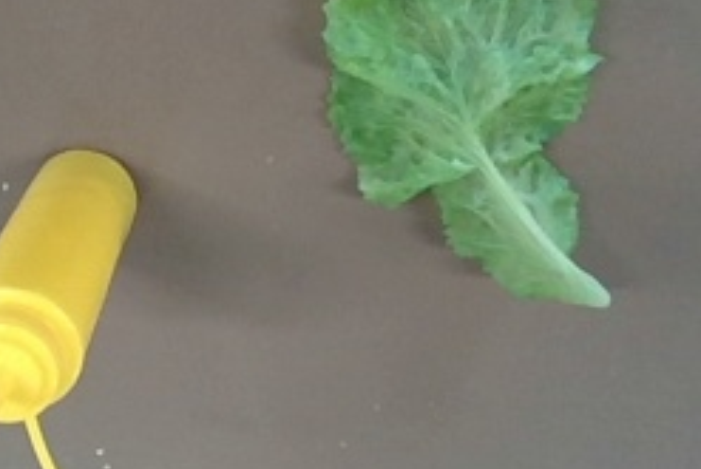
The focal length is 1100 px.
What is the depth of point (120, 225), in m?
0.46
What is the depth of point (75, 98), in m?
0.48
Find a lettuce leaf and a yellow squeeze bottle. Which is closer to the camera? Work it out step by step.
Lettuce leaf: pixel (464, 58), depth: about 44.7 cm
Yellow squeeze bottle: pixel (24, 322), depth: about 35.8 cm
Compare the depths: 35.8 < 44.7
Answer: yellow squeeze bottle
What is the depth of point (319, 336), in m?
0.52
